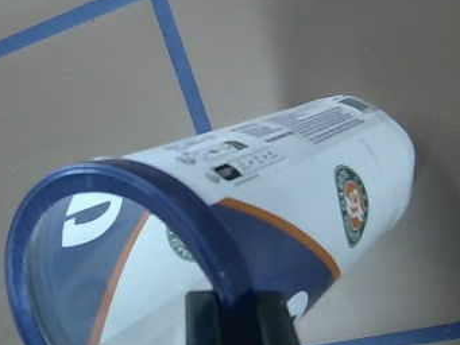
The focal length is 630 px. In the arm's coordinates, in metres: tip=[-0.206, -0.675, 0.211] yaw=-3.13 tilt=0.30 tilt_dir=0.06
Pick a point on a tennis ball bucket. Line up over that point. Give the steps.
Tennis ball bucket: pixel (271, 202)
Going straight down, the gripper lands at: (236, 327)
Offset right in the image ≈ 0.003 m
Offset up in the image ≈ 0.026 m
Image right, in the arm's axes = (cos(yaw), sin(yaw)) = (cos(-3.13), sin(-3.13)) = (-1.000, -0.012)
Image up, in the arm's axes = (-sin(yaw), cos(yaw)) = (0.012, -1.000)
Move = offset right × image right + offset up × image up = 0.003 × (-1.000, -0.012) + 0.026 × (0.012, -1.000) = (-0.003, -0.026) m
Goal = tip + move = (-0.206, -0.675) + (-0.003, -0.026) = (-0.209, -0.701) m
Distance to move = √((-0.003)² + (-0.026)²) = 0.026 m
Lined up before the move (within 0.02 m)? 0.026 ≥ 0.02, so no
